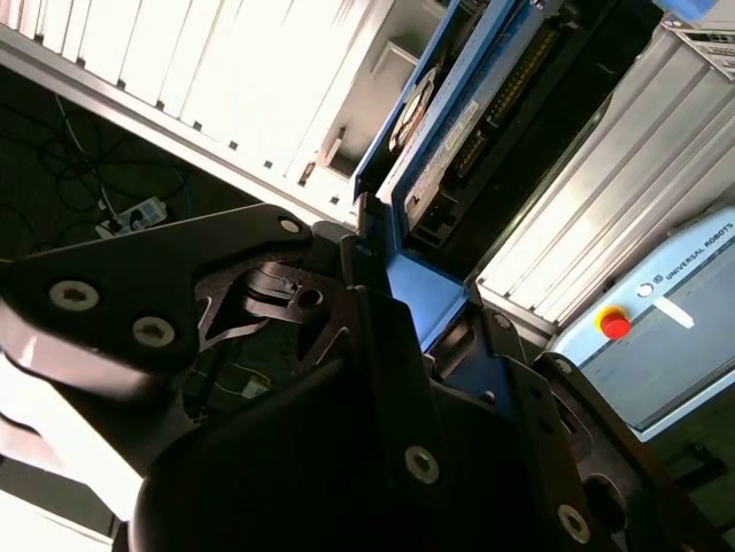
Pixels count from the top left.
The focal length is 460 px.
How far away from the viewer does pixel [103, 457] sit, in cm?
6.4

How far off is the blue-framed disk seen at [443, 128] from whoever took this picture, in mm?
142

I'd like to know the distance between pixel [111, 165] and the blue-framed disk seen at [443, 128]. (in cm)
142.0

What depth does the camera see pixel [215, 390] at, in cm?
167.4

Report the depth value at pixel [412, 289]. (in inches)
5.2

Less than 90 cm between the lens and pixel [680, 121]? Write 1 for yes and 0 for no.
1

